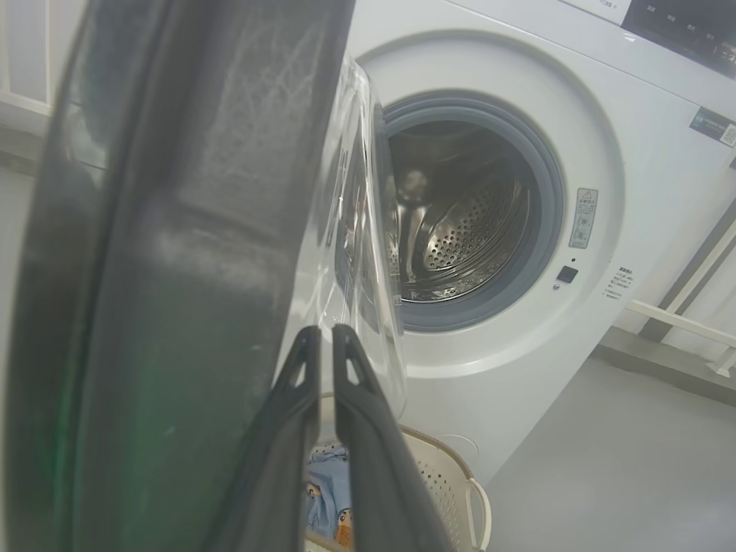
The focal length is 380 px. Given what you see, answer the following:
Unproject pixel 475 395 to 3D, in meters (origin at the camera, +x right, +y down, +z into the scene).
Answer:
(0.176, 0.198, 0.631)

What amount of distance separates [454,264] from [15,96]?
1716 mm

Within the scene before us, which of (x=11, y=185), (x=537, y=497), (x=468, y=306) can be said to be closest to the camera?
(x=468, y=306)

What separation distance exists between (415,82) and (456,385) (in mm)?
448

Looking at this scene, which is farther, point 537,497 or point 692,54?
point 537,497

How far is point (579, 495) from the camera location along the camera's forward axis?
0.833 meters

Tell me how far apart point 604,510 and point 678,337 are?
1.205m

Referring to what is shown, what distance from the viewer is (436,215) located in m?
0.551

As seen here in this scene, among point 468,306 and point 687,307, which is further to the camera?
point 687,307

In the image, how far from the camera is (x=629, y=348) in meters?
1.534

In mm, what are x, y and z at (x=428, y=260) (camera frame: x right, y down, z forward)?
(88, -22, 579)

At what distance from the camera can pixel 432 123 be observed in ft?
1.597

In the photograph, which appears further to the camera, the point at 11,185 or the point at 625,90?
the point at 11,185

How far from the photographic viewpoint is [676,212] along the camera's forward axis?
507 mm

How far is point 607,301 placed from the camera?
0.559m

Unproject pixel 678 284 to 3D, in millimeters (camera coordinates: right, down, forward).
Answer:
(1209, 33, 1548)

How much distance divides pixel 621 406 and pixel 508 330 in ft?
3.095

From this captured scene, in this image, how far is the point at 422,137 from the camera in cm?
49.8

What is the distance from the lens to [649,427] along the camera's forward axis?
3.900 ft

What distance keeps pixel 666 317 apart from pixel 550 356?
137.9cm

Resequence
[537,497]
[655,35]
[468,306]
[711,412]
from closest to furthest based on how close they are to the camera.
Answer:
[655,35] < [468,306] < [537,497] < [711,412]

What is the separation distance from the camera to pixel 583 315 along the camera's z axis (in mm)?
568

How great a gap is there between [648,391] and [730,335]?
498mm
